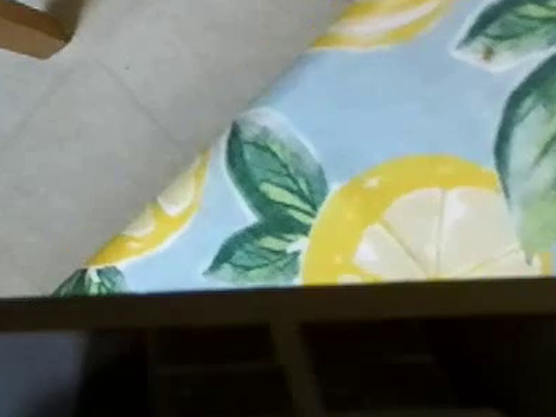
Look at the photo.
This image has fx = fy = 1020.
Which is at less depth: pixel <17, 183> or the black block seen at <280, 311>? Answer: That's the black block seen at <280, 311>.
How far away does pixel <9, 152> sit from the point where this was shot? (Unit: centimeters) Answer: Depth: 120.3 cm.
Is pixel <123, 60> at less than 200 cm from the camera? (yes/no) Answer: Yes
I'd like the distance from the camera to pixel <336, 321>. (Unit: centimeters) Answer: Roughly 15.9 cm.
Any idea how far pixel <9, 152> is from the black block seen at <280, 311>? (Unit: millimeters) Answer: It's about 1095 mm.
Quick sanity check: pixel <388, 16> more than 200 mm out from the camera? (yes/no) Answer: Yes
